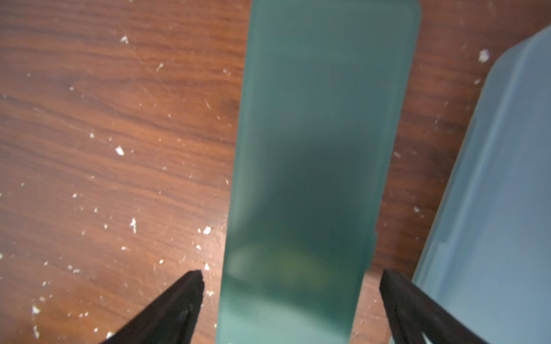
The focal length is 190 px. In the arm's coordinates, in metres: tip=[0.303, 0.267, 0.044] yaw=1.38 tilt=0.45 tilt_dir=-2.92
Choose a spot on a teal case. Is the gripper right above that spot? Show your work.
Teal case: pixel (330, 52)
Spot straight below the gripper: (284, 278)
Error right in the picture ≈ 0.020 m
Error up in the picture ≈ 0.103 m
Picture right, in the arm's axes = (cos(yaw), sin(yaw)) = (cos(1.38), sin(1.38)) = (0.190, 0.982)
Picture up, in the arm's axes = (-sin(yaw), cos(yaw)) = (-0.982, 0.190)
Move = error right × picture right + error up × picture up = 0.020 × (0.190, 0.982) + 0.103 × (-0.982, 0.190) = (-0.097, 0.039) m
Goal = tip + move = (0.303, 0.267) + (-0.097, 0.039) = (0.206, 0.306) m
Distance to move = √((-0.097)² + 0.039²) = 0.105 m
Lined up (within 0.02 m)? 0.105 ≥ 0.02, so no
